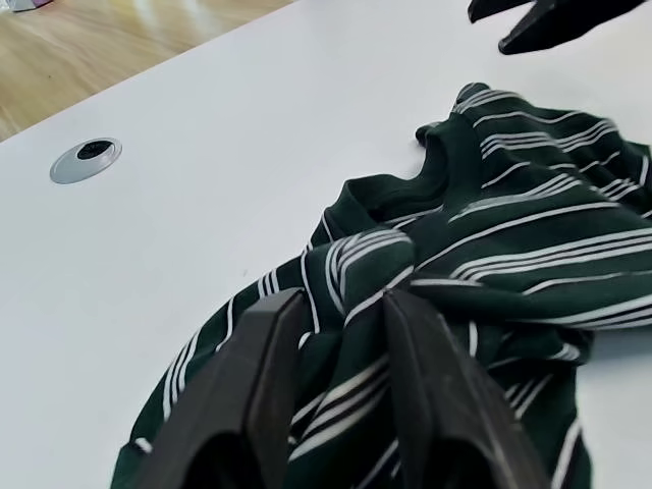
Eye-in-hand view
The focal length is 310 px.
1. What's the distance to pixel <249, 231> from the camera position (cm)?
19.1 cm
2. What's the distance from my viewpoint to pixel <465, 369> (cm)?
6.3 cm
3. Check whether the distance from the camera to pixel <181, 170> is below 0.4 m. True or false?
true
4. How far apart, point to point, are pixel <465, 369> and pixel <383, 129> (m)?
0.212 m
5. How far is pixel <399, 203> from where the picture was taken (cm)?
15.6 cm
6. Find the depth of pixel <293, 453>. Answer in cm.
8.1 cm
